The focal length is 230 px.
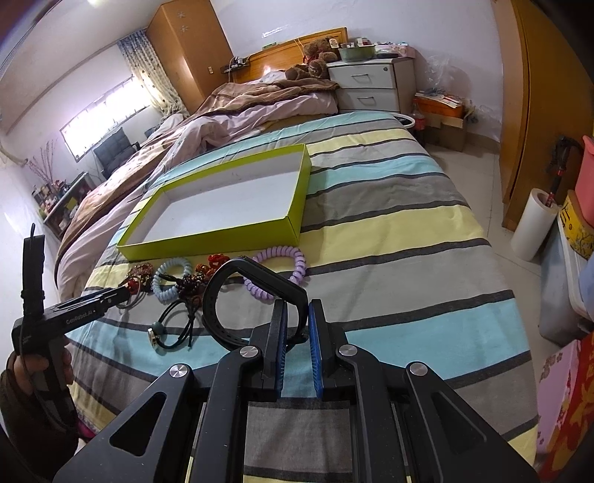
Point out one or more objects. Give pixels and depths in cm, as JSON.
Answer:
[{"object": "bed", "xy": [390, 238], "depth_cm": 18.0}]

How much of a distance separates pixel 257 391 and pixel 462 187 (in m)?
1.207

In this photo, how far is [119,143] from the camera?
6.081 ft

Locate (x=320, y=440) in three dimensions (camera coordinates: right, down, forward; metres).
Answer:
(0.014, 0.110, 0.097)

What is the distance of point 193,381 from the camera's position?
6.2 centimetres

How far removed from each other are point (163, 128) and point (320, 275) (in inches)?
113.65

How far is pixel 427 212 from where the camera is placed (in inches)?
7.22

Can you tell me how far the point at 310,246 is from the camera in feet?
0.662

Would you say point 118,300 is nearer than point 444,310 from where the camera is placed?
No

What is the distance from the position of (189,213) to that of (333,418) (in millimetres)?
312

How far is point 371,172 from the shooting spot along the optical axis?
24.6 cm

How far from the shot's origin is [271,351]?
0.077 metres

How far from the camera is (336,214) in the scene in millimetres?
217

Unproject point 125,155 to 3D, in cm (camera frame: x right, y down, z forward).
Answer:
(-194.8, -107.2, 191.4)

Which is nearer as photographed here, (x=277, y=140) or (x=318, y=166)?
(x=318, y=166)

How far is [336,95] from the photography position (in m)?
1.105

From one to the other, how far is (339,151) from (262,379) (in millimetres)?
311

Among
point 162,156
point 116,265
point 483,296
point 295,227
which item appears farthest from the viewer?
point 162,156
